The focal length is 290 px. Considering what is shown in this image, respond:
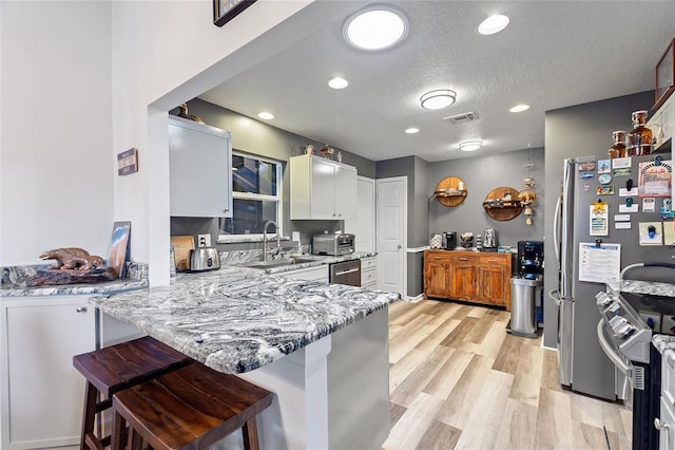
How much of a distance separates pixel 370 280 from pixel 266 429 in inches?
114

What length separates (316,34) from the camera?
174cm

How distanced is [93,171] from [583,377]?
3717 mm

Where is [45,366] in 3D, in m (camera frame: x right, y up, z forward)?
(-1.50, -0.72, 1.49)

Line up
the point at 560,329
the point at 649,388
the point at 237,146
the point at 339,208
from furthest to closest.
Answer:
the point at 339,208
the point at 237,146
the point at 560,329
the point at 649,388

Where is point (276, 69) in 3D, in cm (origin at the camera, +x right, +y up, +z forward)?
(-44, 113, 211)

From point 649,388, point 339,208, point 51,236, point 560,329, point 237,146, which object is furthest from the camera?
point 339,208

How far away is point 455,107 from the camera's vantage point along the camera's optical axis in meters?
2.82

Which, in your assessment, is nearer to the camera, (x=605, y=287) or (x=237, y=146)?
(x=605, y=287)

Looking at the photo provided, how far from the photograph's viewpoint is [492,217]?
15.6ft

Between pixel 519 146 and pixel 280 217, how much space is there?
362cm

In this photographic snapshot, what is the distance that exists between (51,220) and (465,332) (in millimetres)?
3869

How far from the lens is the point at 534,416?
6.24 feet

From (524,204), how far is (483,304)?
1642mm

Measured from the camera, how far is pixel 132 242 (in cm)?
179

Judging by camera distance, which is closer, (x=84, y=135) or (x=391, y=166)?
(x=84, y=135)

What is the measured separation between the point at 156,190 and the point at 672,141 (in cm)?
295

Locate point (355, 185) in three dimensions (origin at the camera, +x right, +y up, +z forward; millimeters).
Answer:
(265, 567, 4160)

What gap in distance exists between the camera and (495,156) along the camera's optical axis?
4.74m

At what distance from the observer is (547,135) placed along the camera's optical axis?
9.39 ft

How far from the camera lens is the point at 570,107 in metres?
2.75

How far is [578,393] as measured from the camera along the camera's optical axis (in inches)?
84.3
